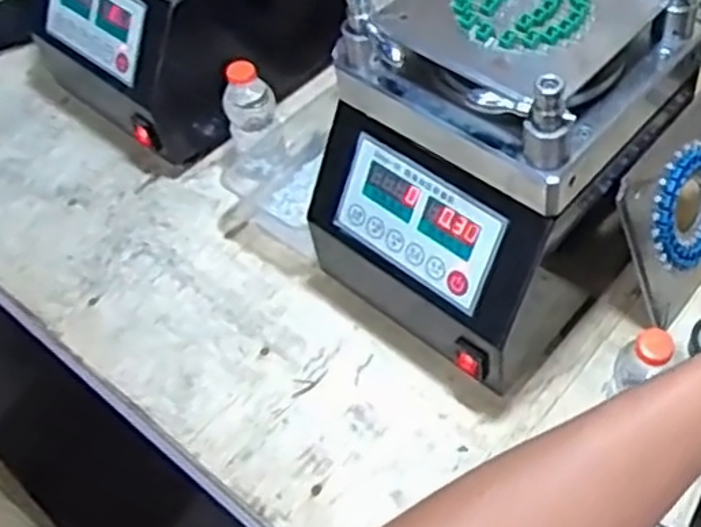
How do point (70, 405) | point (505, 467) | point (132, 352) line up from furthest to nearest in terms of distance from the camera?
point (70, 405)
point (132, 352)
point (505, 467)

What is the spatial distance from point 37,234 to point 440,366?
454mm

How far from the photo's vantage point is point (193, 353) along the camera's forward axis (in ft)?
2.664

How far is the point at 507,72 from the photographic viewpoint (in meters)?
0.575

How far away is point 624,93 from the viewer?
60.6cm

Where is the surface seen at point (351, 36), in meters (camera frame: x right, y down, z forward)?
(0.003, -0.174, 0.632)

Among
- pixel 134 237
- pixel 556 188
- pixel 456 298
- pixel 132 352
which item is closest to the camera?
pixel 556 188

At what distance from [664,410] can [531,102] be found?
251mm

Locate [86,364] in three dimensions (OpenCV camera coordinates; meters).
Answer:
(-0.236, 0.090, 0.831)

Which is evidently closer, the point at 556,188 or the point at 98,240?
the point at 556,188

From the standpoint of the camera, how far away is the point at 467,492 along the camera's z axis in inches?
13.89

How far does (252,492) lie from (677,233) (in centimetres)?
42.3

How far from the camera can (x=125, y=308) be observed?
0.855m

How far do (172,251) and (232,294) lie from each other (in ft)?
0.297

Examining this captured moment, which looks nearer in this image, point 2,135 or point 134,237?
point 134,237

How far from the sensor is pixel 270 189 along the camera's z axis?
3.024 feet

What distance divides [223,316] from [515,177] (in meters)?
0.357

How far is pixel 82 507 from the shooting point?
1.508 m

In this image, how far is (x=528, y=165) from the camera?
56.9 centimetres

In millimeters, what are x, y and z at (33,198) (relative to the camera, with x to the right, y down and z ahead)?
(-333, -74, 965)

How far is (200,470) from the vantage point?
0.741 meters

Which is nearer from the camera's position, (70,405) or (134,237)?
(134,237)

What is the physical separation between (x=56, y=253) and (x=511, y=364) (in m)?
0.480
